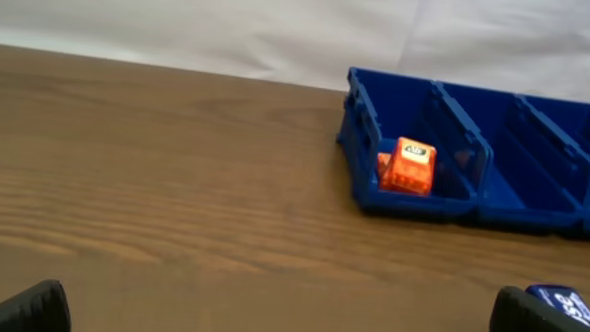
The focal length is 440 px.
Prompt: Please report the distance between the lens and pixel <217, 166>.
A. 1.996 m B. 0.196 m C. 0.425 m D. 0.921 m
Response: C. 0.425 m

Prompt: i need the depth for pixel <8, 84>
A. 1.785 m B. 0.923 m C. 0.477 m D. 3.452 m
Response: C. 0.477 m

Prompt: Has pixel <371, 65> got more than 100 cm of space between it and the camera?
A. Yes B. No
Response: B. No

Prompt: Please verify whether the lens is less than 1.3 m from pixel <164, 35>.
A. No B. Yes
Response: B. Yes

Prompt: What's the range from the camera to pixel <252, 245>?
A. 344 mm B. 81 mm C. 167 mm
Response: A. 344 mm

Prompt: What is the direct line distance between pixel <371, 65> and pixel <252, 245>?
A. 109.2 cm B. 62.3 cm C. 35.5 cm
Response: C. 35.5 cm

